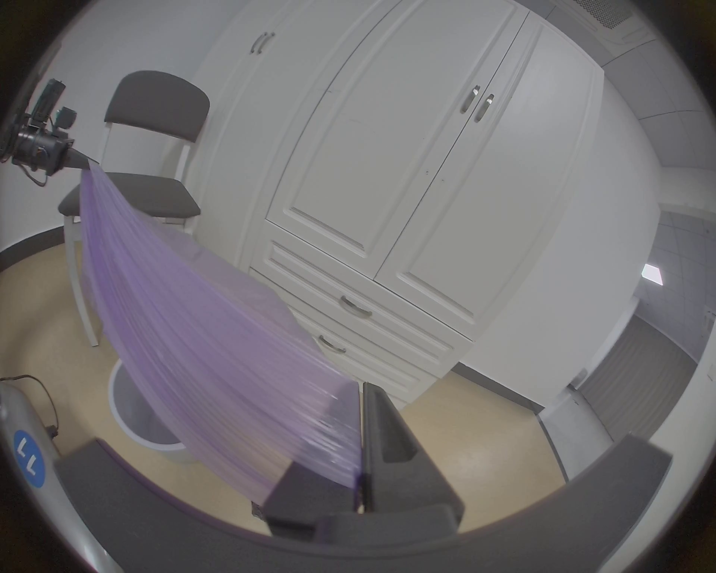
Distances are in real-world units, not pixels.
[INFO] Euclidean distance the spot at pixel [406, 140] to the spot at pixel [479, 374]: 1.616 metres.
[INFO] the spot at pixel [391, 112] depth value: 0.403 metres.
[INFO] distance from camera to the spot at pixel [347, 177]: 0.482 metres.
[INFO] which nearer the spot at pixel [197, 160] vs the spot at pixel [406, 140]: The spot at pixel [406, 140].
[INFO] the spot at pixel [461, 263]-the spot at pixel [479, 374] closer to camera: The spot at pixel [461, 263].
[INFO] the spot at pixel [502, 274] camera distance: 0.502 metres.
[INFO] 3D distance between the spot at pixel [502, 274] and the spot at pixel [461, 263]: 0.144 metres.
